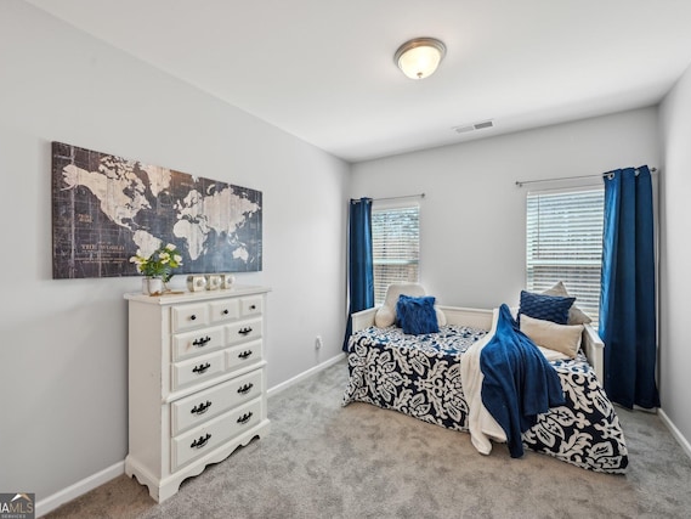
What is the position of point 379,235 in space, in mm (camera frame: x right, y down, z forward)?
(433, -310, 4085)

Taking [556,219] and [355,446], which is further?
[556,219]

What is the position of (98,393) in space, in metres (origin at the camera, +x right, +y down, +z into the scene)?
(-1.42, 0.77, 1.85)

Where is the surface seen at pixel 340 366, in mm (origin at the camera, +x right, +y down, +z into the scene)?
(-58, 1262, 3787)

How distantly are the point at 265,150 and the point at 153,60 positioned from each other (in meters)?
1.06

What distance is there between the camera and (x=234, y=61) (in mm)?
2070

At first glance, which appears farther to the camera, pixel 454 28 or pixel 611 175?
pixel 611 175

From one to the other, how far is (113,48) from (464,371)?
307 centimetres

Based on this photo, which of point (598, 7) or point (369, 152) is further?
point (369, 152)

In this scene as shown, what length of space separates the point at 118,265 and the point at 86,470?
45.6 inches

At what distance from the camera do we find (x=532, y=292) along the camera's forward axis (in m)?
3.07

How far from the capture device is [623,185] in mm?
2662

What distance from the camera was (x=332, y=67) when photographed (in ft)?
7.01

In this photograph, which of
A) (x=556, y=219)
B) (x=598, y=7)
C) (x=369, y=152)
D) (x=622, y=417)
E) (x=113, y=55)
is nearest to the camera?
(x=598, y=7)

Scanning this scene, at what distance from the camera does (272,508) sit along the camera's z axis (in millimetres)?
1670

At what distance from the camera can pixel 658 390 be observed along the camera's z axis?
258cm

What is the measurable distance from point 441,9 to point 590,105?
6.09ft

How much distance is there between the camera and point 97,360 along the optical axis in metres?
1.85

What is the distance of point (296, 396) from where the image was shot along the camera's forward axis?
2.96 metres

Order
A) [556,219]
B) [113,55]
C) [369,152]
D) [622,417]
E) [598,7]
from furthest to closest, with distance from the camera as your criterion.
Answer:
[369,152] > [556,219] > [622,417] > [113,55] > [598,7]

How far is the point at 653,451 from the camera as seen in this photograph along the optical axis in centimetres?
210

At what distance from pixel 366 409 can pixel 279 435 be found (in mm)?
770

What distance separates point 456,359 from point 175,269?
2110mm
